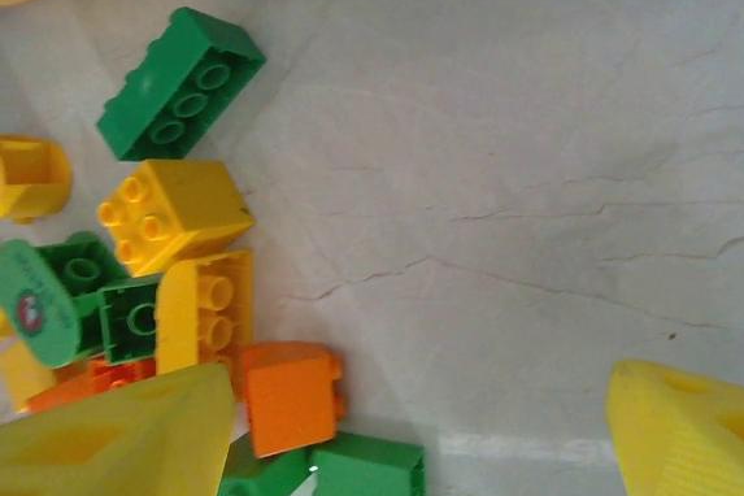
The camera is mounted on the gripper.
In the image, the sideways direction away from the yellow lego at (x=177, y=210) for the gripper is right.
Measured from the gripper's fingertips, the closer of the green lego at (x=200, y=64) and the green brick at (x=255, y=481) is the green brick.
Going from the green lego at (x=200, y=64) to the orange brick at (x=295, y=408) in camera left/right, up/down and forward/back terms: 4 cm to the right, 12 cm down and 1 cm back.
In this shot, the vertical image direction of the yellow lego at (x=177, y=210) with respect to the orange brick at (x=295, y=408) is up.
